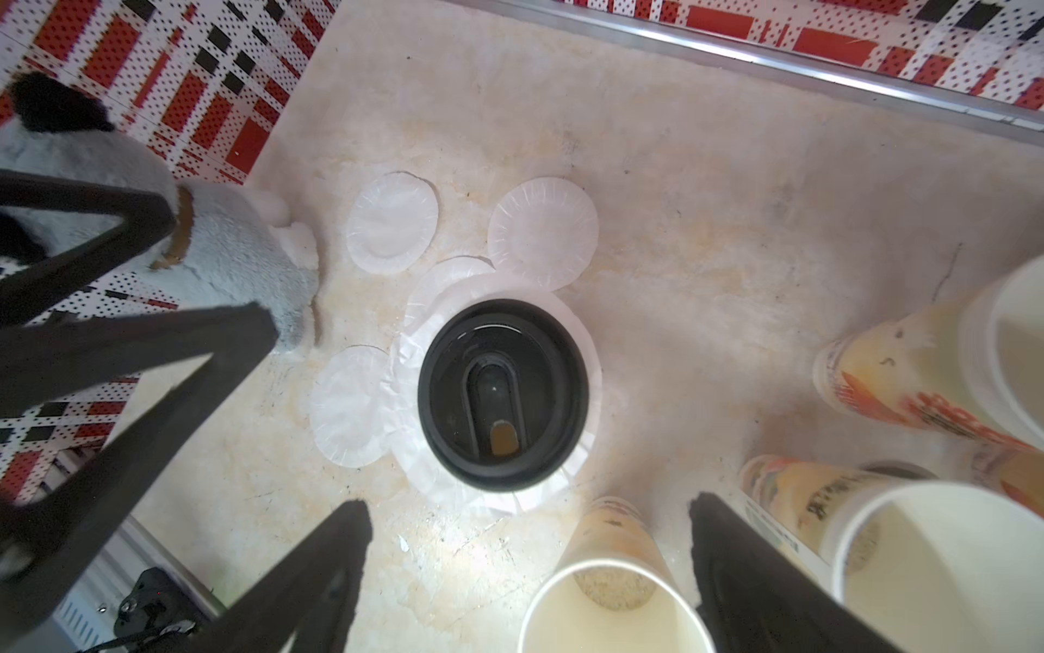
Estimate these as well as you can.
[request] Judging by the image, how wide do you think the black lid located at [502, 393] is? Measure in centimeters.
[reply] Approximately 8.3 cm.
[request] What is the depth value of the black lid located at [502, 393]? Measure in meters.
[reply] The black lid located at [502, 393] sits about 0.177 m away.
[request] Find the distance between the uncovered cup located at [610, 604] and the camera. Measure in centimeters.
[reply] I'd estimate 27.2 cm.
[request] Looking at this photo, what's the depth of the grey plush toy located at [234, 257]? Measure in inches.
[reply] 13.8 in, roughly.
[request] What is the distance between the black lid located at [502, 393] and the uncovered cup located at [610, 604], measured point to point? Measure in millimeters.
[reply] Roughly 204 mm.
